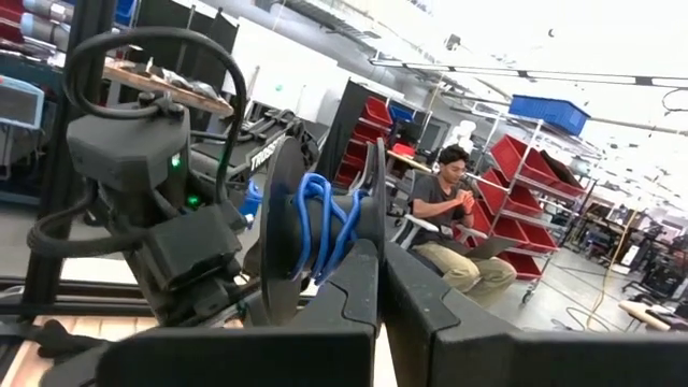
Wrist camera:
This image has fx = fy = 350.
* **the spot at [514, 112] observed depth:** 3147mm.
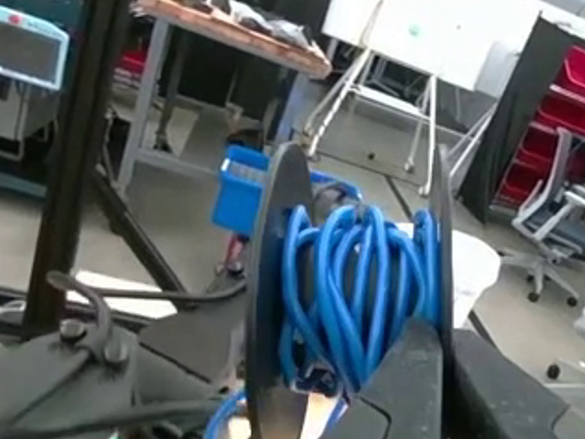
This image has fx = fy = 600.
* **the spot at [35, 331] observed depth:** 761mm.
